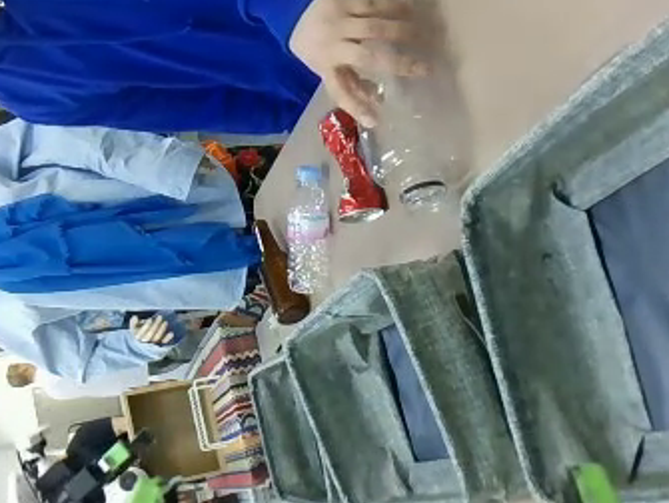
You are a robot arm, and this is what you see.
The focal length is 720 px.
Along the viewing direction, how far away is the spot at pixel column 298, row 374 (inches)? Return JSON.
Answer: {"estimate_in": 32.0}
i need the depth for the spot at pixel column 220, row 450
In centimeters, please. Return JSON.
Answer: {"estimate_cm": 246.8}
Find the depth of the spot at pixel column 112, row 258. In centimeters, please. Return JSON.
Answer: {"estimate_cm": 131.3}
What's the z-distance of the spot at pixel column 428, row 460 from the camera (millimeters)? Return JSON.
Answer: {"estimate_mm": 761}
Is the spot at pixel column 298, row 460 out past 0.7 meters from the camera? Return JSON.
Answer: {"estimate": true}
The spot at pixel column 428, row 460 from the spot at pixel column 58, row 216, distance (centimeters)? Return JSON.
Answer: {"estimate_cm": 86.8}
